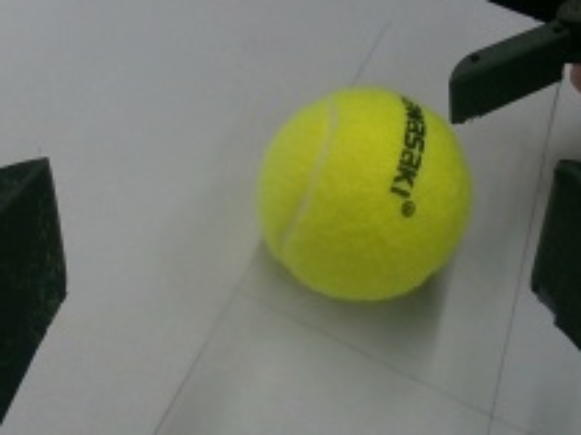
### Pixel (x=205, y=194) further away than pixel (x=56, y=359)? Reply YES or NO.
YES

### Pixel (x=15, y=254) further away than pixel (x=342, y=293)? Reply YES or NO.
NO

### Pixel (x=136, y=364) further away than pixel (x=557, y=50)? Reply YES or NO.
NO

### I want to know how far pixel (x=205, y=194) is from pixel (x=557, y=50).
~13.0 centimetres

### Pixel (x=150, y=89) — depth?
It's roughly 25.2 centimetres from the lens.

